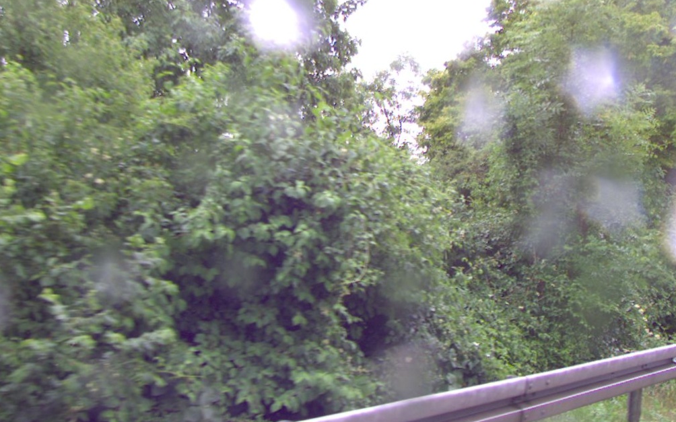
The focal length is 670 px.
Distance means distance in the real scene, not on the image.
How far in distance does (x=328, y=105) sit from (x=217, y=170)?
92 cm

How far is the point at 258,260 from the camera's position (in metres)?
5.11

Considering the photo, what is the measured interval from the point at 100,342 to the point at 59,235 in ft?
2.29

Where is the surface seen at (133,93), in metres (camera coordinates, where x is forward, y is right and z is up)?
(4.67, -1.45, 0.80)

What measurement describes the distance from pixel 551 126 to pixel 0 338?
7.20m

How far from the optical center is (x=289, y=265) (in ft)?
15.0

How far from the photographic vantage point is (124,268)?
3726 mm

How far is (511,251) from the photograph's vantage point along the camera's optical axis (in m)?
9.48

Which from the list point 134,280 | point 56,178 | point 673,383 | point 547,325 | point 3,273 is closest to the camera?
point 3,273

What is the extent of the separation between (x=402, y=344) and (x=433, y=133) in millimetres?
11072

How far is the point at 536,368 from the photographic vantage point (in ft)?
25.7

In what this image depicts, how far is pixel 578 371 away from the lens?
8223mm

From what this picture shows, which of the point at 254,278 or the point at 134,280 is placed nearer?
the point at 134,280

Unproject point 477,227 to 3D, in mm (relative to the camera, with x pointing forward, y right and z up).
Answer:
(9108, 1818, -221)

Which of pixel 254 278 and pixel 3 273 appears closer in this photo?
pixel 3 273

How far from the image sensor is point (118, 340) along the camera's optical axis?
397 centimetres

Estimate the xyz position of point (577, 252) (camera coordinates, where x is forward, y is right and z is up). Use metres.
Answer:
(8.53, 2.91, -0.50)

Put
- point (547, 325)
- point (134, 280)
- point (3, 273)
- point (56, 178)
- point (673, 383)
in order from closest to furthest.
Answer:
point (3, 273), point (134, 280), point (56, 178), point (673, 383), point (547, 325)

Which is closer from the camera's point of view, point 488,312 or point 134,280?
point 134,280

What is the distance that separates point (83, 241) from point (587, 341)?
20.5 feet

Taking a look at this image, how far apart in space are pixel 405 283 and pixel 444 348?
754 millimetres

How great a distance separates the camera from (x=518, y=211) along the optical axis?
361 inches

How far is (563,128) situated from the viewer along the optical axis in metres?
9.80
